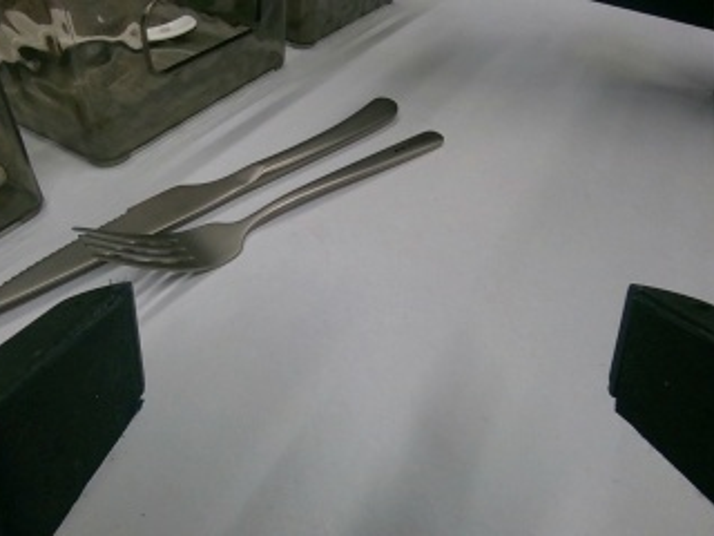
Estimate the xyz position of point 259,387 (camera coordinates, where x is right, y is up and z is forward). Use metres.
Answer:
(-0.031, -0.038, 0.153)

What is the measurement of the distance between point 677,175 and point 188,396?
28.1 centimetres

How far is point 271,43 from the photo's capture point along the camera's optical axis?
0.939ft

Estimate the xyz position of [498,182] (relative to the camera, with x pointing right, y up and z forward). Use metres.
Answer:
(0.072, 0.044, 0.250)

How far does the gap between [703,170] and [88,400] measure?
12.97 inches

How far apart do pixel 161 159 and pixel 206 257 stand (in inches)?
2.84

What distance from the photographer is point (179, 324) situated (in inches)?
6.49

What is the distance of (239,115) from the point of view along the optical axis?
0.858 ft

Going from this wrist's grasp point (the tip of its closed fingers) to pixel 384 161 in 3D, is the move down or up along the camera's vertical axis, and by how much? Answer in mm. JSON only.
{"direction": "up", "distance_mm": 60}

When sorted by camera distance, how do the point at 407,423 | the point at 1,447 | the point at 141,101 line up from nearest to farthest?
the point at 1,447 < the point at 407,423 < the point at 141,101

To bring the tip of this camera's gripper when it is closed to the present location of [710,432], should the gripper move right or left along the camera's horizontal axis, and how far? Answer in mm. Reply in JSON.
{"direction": "right", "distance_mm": 45}

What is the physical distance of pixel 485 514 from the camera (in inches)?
5.40

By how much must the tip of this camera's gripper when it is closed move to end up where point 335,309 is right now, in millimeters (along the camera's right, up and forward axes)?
(-12, -8, 66)

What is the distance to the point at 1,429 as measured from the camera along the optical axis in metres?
0.051

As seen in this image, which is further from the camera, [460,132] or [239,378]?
[460,132]

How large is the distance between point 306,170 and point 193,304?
94mm

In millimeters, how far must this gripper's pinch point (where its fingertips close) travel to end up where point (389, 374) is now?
58

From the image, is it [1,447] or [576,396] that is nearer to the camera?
[1,447]

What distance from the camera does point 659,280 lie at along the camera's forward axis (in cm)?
21.5

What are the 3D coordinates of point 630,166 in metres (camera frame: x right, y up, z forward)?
(0.153, 0.057, 0.278)

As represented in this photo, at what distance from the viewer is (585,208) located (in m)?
0.245

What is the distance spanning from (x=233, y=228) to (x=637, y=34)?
0.417m

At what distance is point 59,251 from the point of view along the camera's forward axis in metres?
0.175

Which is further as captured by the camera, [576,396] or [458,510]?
[576,396]

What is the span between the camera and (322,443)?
144mm

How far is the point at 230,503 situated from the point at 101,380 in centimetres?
7.5

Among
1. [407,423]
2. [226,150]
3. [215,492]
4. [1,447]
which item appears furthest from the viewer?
[226,150]
